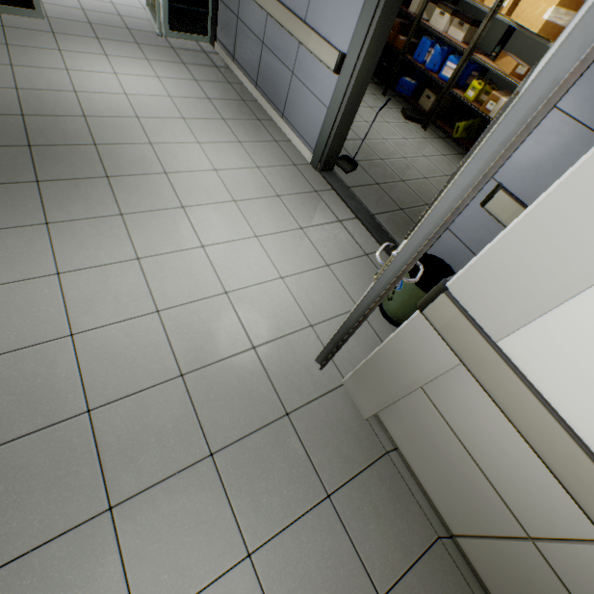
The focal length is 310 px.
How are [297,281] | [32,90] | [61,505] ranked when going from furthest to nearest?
[32,90], [297,281], [61,505]

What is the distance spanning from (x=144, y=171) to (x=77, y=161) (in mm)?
549

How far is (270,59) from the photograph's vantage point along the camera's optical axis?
397 cm

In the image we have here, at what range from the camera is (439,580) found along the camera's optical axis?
1.69 m

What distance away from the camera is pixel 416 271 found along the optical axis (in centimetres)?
227

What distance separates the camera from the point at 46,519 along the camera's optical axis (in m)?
1.40

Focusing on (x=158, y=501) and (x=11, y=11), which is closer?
(x=158, y=501)

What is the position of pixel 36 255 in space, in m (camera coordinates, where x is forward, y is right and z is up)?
(2.11, -1.80, 0.29)

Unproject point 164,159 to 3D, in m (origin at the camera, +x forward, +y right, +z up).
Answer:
(3.09, -1.34, 1.39)

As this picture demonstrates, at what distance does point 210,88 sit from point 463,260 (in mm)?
4041

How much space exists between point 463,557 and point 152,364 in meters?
2.08

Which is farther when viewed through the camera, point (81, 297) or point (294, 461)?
point (81, 297)

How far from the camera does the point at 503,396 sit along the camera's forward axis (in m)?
1.22

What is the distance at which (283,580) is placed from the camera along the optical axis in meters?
1.51

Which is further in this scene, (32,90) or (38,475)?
(32,90)

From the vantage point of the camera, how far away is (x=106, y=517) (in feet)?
4.79

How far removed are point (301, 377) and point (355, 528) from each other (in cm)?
88

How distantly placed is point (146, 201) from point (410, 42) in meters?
5.84

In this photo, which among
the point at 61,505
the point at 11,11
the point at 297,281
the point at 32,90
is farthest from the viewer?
the point at 11,11

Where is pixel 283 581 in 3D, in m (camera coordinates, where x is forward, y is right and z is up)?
(1.51, -0.07, -1.38)

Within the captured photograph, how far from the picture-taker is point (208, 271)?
245 centimetres

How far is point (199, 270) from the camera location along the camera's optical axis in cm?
243

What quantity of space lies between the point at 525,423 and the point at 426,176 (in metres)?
4.16
